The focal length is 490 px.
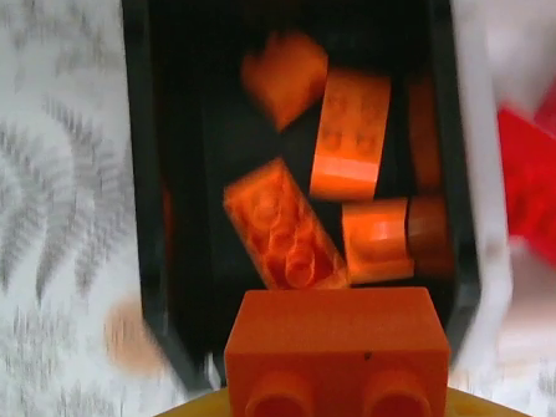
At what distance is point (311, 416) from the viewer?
0.062 meters

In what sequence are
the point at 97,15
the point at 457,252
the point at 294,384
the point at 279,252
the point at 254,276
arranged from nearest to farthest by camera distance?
the point at 294,384 → the point at 457,252 → the point at 279,252 → the point at 254,276 → the point at 97,15

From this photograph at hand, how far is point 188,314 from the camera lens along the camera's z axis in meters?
0.196

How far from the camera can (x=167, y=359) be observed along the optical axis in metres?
0.185

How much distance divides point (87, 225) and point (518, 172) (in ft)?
0.679

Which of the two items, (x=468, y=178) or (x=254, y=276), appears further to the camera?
(x=254, y=276)

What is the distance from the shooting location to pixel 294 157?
0.251 m

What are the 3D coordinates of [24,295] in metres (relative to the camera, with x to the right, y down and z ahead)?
(-0.128, 0.044, 0.256)

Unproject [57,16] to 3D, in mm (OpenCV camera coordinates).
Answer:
(-113, -99, 268)

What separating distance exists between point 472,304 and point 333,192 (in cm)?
9.1

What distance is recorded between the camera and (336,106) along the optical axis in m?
0.232

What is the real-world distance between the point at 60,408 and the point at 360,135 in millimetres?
202

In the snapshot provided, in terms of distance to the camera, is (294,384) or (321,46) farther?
(321,46)

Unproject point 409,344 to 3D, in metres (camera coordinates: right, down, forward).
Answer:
(0.018, 0.018, 0.063)

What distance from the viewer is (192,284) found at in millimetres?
205

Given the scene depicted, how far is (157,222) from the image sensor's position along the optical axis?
17.4 cm

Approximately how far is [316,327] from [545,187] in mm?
162

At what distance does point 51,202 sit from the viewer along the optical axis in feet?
0.851

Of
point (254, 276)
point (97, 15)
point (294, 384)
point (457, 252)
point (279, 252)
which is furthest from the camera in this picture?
point (97, 15)

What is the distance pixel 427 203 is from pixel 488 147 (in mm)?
36

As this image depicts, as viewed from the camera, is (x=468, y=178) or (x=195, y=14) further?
(x=195, y=14)

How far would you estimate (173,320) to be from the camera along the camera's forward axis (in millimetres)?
175
